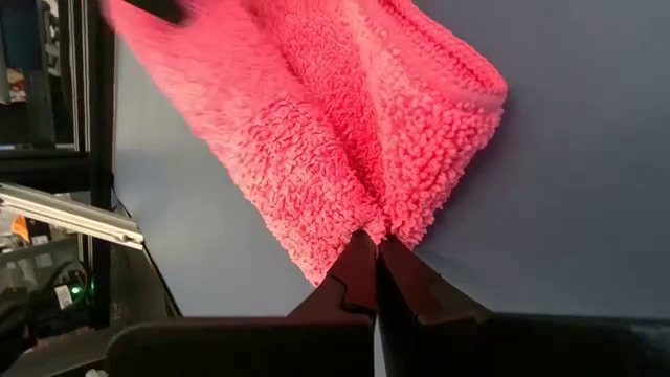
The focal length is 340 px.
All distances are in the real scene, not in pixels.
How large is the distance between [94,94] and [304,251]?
36.0 centimetres

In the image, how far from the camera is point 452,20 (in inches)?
3.92

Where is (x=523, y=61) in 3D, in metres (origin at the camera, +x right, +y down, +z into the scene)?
(0.049, -0.034, 0.087)

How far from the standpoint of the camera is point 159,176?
0.966 feet

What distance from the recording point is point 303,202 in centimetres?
13.1

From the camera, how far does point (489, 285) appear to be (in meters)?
0.102

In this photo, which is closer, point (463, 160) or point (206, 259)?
point (463, 160)

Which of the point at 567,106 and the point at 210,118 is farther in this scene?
the point at 210,118

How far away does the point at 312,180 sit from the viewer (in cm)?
12.9

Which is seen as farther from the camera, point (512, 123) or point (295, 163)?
point (295, 163)

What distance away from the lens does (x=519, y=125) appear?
0.298ft

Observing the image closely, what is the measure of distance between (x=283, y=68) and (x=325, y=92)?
0.081 ft

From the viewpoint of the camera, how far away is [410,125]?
0.347 feet

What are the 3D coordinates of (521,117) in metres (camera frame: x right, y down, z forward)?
(0.049, -0.019, 0.090)

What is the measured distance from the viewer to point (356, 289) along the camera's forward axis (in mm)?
67

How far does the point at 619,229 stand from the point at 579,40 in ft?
0.149

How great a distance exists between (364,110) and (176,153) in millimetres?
192

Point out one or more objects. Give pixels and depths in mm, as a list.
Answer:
- cloth (403, 194): 110 mm
